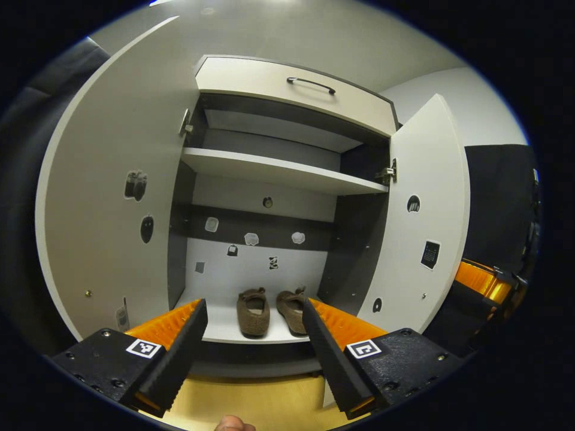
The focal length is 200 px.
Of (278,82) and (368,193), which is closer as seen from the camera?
(278,82)

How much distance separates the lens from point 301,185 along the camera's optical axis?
0.534m

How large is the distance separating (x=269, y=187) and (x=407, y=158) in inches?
16.15

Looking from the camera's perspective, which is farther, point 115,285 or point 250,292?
point 250,292

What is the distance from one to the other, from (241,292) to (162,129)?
0.593m

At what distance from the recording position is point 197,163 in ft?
1.202

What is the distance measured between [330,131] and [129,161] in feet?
1.527

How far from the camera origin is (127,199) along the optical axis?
0.442ft

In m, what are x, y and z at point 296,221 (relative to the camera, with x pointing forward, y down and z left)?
(0.623, 0.021, -0.029)

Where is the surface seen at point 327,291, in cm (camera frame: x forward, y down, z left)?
(60.4, 29.4, -14.8)

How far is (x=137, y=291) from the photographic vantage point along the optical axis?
0.518ft

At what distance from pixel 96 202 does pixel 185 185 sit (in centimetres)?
34.6

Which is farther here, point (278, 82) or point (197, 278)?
point (197, 278)

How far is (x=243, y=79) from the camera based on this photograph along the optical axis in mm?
301

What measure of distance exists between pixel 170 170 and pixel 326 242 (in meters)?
0.551

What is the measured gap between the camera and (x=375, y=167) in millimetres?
473

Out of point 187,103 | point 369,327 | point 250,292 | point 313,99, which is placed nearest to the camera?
point 369,327

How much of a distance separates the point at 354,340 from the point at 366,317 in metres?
0.400

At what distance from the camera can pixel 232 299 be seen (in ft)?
1.756

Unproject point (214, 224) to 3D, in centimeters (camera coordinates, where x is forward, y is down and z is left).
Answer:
(55.8, 3.3, 22.3)

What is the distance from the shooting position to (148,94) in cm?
11.6

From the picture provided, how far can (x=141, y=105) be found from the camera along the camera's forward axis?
11.3 centimetres

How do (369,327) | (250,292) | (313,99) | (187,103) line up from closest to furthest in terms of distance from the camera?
1. (369,327)
2. (187,103)
3. (313,99)
4. (250,292)
